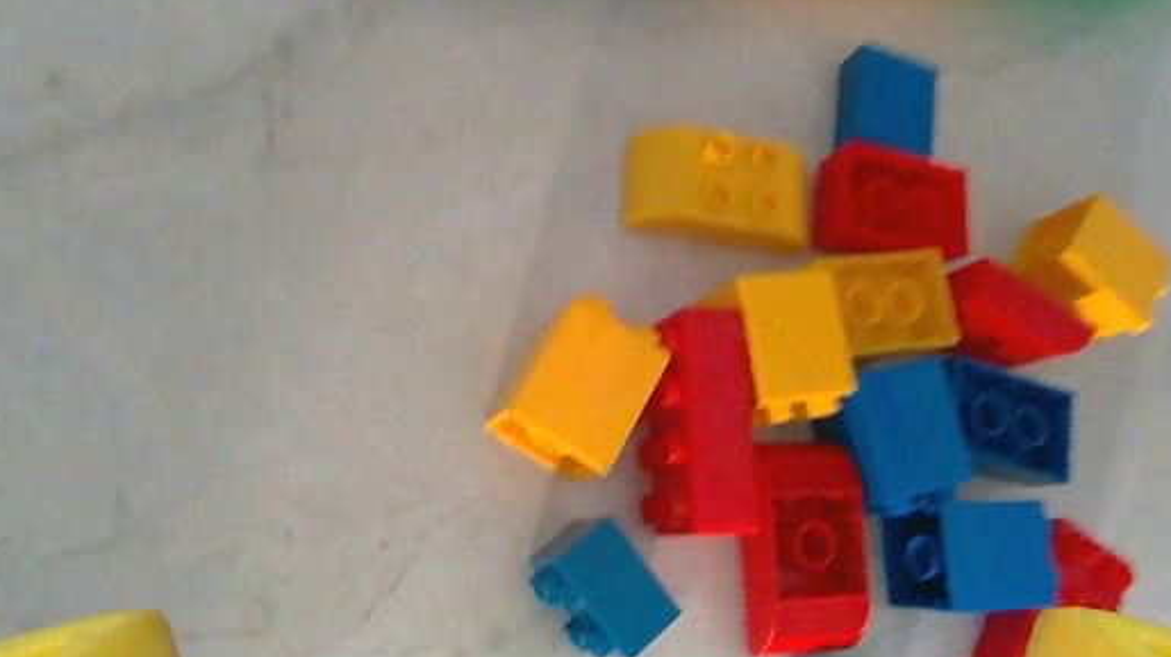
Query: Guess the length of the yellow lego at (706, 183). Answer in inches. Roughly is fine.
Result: It's 2in long.
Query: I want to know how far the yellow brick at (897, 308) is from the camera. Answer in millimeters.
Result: Estimated at 290mm.
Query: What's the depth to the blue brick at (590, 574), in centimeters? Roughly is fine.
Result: Maybe 23cm.
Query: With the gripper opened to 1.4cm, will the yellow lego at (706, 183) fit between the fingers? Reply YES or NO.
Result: NO
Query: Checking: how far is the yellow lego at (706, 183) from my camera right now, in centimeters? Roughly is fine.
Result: It's 28cm away.
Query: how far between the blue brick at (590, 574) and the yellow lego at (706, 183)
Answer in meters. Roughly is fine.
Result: Straight line: 0.12m.
